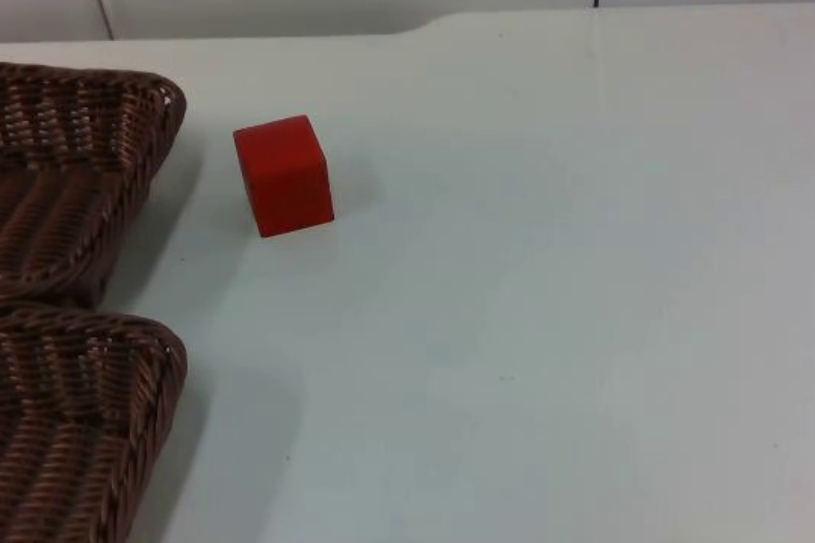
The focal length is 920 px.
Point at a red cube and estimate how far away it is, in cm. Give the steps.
Position in the image: (283, 176)
Endpoints: (272, 121), (300, 229)
Size in the image = √((300 - 272)² + (229 - 121)²) = 112 px
Actual size ≈ 6.9 cm
Depth = focal length × actual size / size in the image = 920 × 6.9 / 112 = 56.7 cm
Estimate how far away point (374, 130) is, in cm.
64.8
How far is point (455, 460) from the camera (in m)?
0.46
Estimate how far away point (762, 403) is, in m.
0.47
